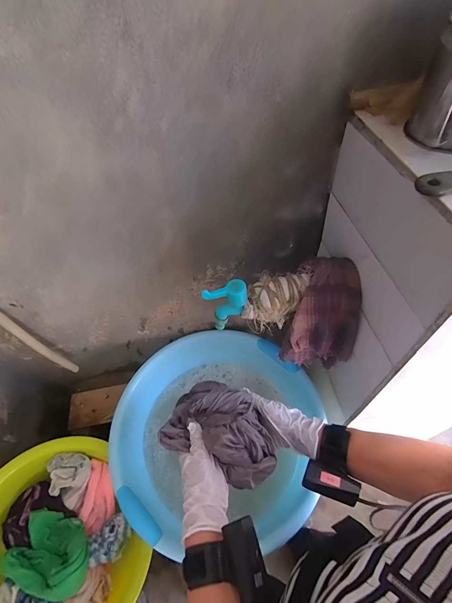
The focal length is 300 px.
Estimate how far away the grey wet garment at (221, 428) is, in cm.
42.0
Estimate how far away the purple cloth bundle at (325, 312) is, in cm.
50.9
